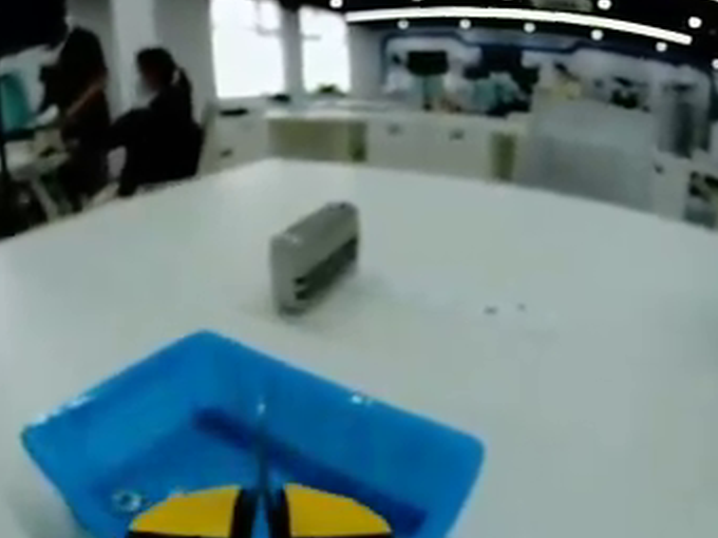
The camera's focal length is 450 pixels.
(1) What's the range from the camera to the blue container located at <389, 456>? A rough figure will do.
Solution: 0.20 m
(2) Answer this for the image: point <452, 374> closer to the camera than point <322, 416>? (yes/no)
Solution: no
(3) depth check: point <455, 433> beyond point <260, 380>? (yes/no)
Solution: no
(4) I'd like to know the distance between the blue container located at <389, 456> and point <260, 380>. A rough figure will do.
Solution: 0.08 m
(5) Length of the straight line joining point <452, 374> and point <465, 222>? A rough figure will do.
Solution: 0.37 m
